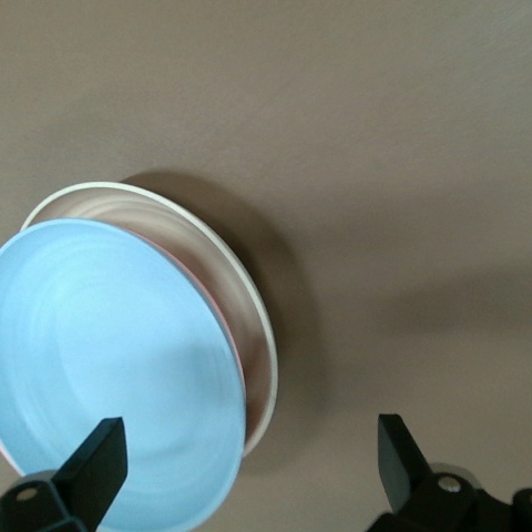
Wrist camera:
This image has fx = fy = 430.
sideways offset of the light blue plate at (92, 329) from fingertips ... 4.2 inches left
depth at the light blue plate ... 10.6 inches
